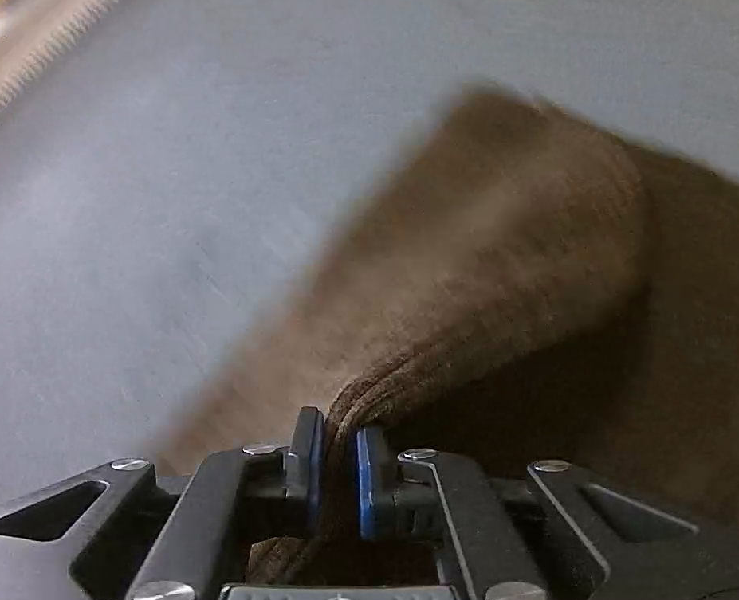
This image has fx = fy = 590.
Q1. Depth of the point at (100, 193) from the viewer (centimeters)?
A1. 65.3 cm.

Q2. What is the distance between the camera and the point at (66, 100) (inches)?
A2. 37.3 in.

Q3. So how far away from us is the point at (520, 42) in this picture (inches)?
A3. 17.6 in.

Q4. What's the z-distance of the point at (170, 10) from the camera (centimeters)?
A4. 95.8 cm.

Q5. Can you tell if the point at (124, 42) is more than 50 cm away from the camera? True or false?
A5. True.

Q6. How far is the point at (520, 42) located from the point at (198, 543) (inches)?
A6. 18.6 in.

